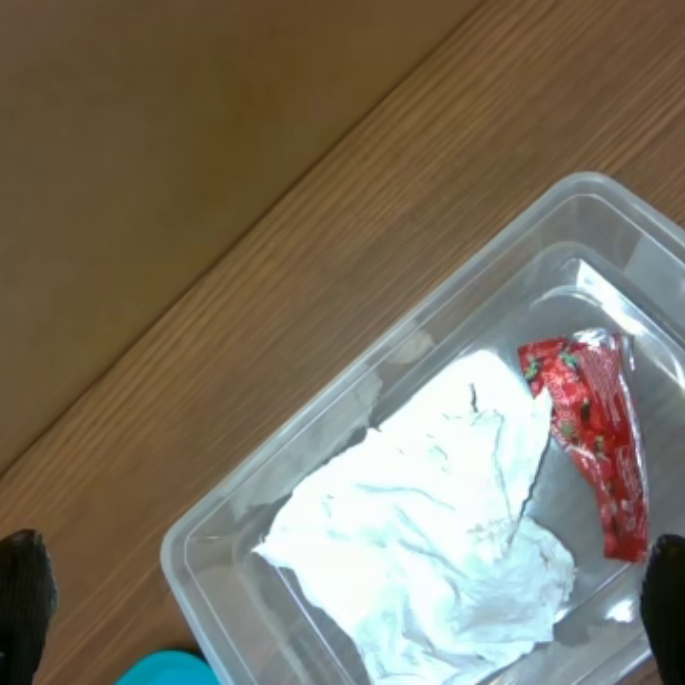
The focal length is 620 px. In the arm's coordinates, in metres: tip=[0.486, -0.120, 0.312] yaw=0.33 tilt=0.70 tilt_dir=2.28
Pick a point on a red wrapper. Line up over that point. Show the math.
Red wrapper: at (581, 364)
Where the gripper would land: (491, 500)
Offset right in the picture ≈ 0.055 m
Offset up in the picture ≈ 0.080 m
Picture right, in the arm's axes = (cos(yaw), sin(yaw)) = (cos(0.33), sin(0.33)) = (0.946, 0.324)
Picture up, in the arm's axes = (-sin(yaw), cos(yaw)) = (-0.324, 0.946)
Move = offset right * picture right + offset up * picture up = 0.055 * (0.946, 0.324) + 0.080 * (-0.324, 0.946) = (0.026, 0.093) m
Goal = tip + move = (0.486, -0.120) + (0.026, 0.093) = (0.512, -0.027) m
Distance to move = sqrt(0.026^2 + 0.093^2) = 0.097 m
Lined up before the move (within 0.02 m)? 0.097 >= 0.02, so no
